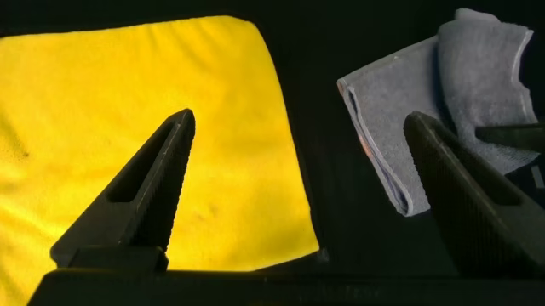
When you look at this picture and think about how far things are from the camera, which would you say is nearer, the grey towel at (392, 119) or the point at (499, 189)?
Closer: the point at (499, 189)

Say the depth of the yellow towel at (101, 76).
The depth is 10.4 inches.

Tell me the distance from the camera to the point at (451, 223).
Close to 3.7 inches.

